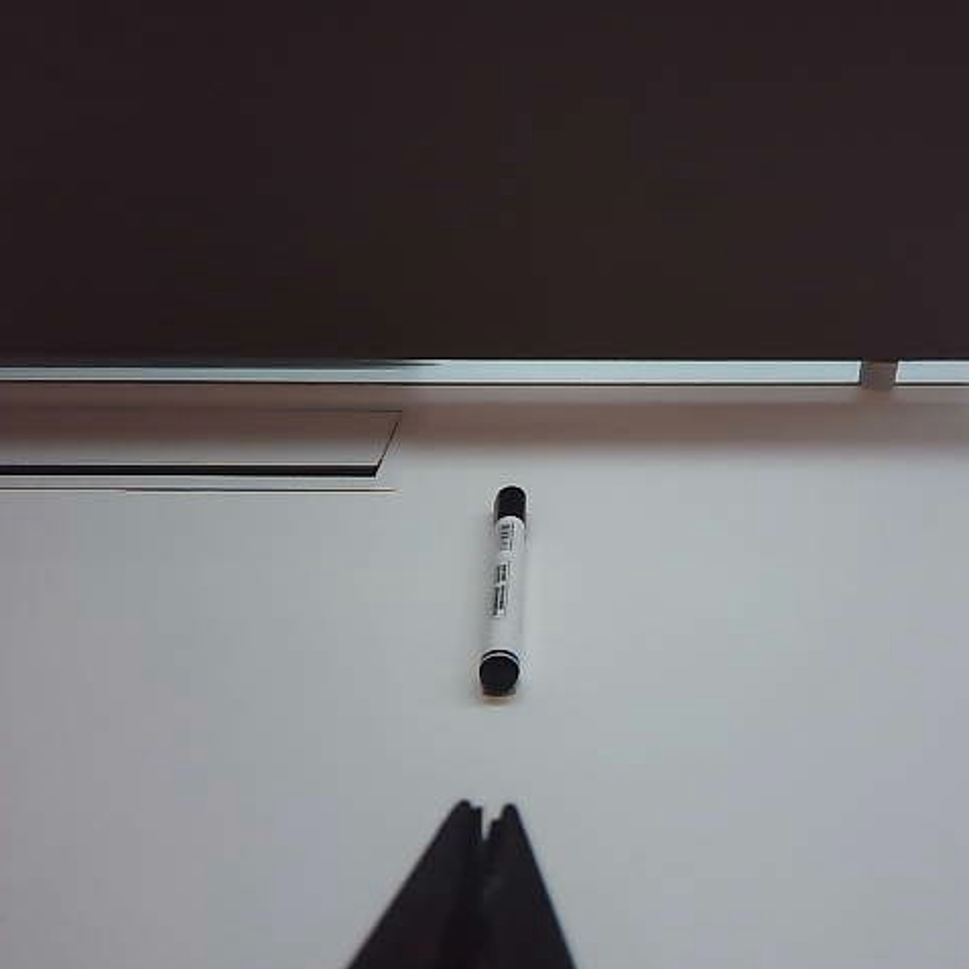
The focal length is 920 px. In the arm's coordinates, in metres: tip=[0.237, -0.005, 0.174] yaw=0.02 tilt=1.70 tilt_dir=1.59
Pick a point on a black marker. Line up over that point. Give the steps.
Black marker: at (502, 588)
Going straight down, the gripper lands: below the picture
Offset right in the picture: about -0.026 m
Offset up in the picture: about 0.269 m
Picture right, in the arm's axes = (cos(yaw), sin(yaw)) = (cos(0.02), sin(0.02)) = (1.000, 0.020)
Picture up, in the arm's axes = (-sin(yaw), cos(yaw)) = (-0.020, 1.000)
Move = offset right * picture right + offset up * picture up = -0.026 * (1.000, 0.020) + 0.269 * (-0.020, 1.000) = (-0.031, 0.268) m
Target = tip + move = (0.237, -0.005) + (-0.031, 0.268) = (0.206, 0.263) m
Distance to move = sqrt((-0.031)^2 + 0.268^2) = 0.270 m
Already lined up (within 0.02 m)? 0.270 >= 0.02, so no
